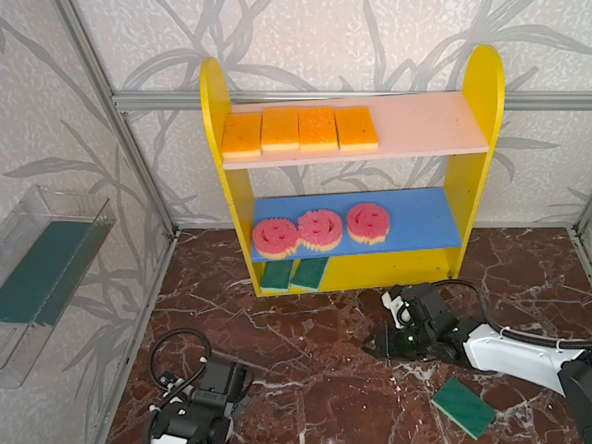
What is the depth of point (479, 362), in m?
0.660
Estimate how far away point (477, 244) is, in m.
1.201
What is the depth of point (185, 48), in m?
0.893
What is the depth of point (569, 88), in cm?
97.4
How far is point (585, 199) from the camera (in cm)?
121.0
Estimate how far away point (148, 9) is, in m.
0.837
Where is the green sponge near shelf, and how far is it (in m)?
(276, 276), 1.092 m
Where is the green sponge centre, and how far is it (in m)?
(307, 273), 1.097 m
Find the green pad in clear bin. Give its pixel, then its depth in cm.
(67, 251), 68.3 cm
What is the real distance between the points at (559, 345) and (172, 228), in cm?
108.0
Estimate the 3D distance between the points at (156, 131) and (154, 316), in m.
0.446
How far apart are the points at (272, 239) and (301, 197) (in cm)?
27.9
